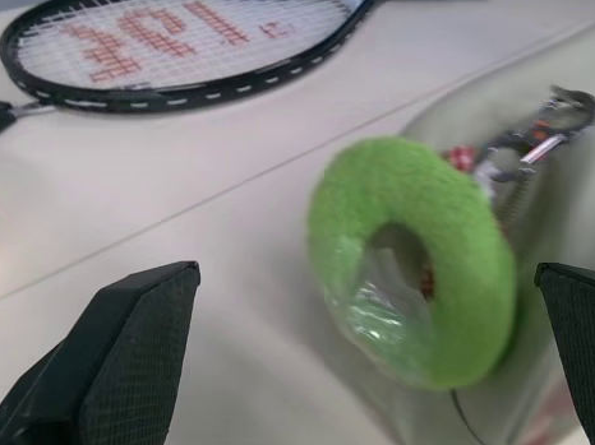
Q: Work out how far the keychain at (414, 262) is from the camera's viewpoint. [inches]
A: 5.4 in
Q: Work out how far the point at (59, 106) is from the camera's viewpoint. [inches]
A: 15.8 in
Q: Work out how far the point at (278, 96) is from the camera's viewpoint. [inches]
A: 16.7 in
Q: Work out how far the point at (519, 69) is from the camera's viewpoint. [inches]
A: 6.3 in
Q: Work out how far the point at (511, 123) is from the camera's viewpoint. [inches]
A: 5.9 in
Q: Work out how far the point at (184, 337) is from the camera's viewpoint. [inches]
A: 3.7 in
